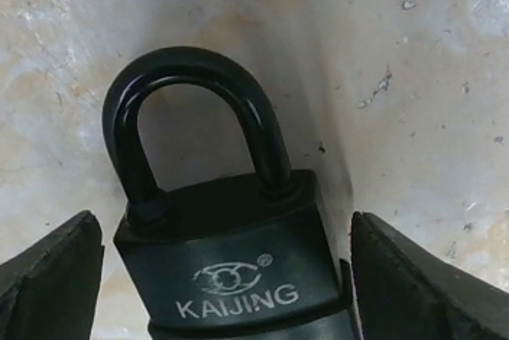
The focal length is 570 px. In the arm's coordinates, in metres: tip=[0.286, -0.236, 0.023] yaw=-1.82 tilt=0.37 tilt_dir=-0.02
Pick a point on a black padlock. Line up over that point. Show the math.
Black padlock: at (240, 284)
Spot straight below the gripper: (227, 228)
Gap right in the picture ≈ 0.005 m
Gap up in the picture ≈ -0.001 m
Picture right, in the arm's axes = (cos(yaw), sin(yaw)) = (cos(-1.82), sin(-1.82)) = (-0.247, -0.969)
Picture up, in the arm's axes = (-sin(yaw), cos(yaw)) = (0.969, -0.247)
Move = gap right × picture right + gap up × picture up = 0.005 × (-0.247, -0.969) + (-0.001) × (0.969, -0.247) = (-0.002, -0.005) m
New position = tip + move = (0.286, -0.236) + (-0.002, -0.005) = (0.284, -0.241) m
Length of the move = √((-0.002)² + (-0.005)²) = 0.005 m
Lined up to begin with (within 0.02 m)? 0.005 < 0.02, so yes
